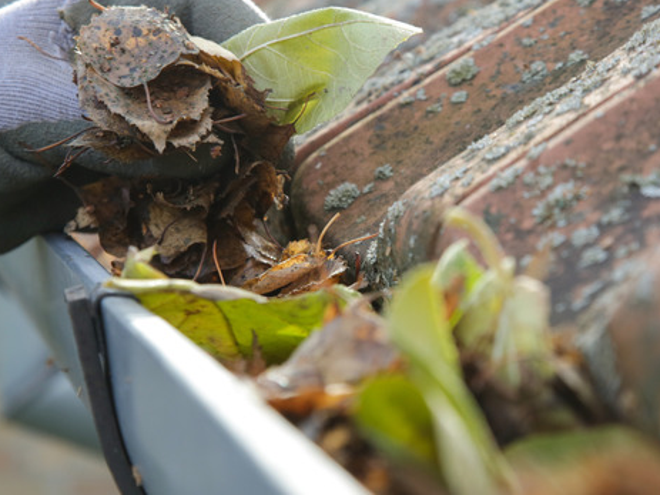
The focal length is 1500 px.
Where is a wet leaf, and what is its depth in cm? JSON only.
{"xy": [231, 315], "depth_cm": 46.4}
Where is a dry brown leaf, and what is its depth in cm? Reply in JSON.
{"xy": [131, 44], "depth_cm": 51.9}
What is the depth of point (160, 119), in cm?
51.2
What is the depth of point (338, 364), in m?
0.407
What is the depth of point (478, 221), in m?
0.470
